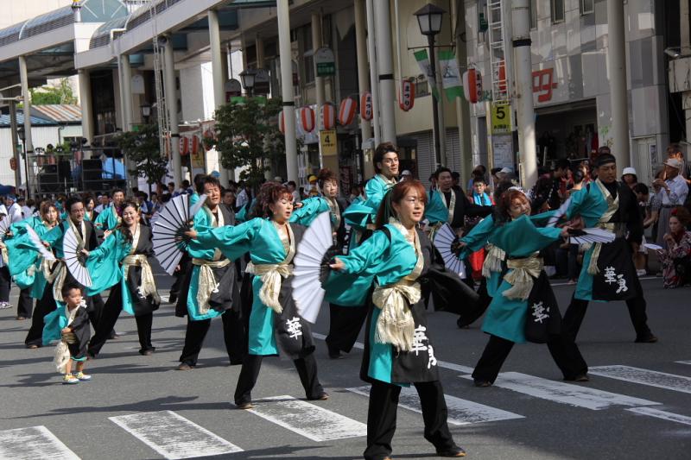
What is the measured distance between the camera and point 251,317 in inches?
337

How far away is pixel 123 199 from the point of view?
17.0 metres

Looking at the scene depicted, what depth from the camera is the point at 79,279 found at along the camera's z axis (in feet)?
40.3

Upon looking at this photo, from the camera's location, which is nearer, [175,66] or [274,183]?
[274,183]

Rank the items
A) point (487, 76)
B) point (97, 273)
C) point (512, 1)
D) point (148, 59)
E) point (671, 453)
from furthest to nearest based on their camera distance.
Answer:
point (148, 59) > point (487, 76) > point (512, 1) > point (97, 273) > point (671, 453)

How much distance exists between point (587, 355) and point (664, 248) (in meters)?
5.65

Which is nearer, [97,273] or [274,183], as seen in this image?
[274,183]

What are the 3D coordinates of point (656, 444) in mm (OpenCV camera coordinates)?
(1787, 1237, 6535)

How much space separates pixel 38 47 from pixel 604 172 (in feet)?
160

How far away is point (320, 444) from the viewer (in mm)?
7109

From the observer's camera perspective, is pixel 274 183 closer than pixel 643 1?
Yes

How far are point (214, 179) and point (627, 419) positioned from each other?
5.24 meters

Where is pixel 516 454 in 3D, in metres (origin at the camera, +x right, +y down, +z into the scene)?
(0.99, 1.29, 6.53)

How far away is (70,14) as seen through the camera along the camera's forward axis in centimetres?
5384

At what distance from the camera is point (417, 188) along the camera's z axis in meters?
6.56

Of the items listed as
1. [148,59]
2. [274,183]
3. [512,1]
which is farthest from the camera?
[148,59]

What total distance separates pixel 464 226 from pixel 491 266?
10.1 ft

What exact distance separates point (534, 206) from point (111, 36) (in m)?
38.3

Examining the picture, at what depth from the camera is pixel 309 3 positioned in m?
34.6

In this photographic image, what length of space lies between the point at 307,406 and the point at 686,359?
133 inches

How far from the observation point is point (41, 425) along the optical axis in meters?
8.45

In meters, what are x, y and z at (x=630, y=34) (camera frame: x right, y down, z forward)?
(5.51, -3.78, 21.92)

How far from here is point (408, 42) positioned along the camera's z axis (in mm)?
31922
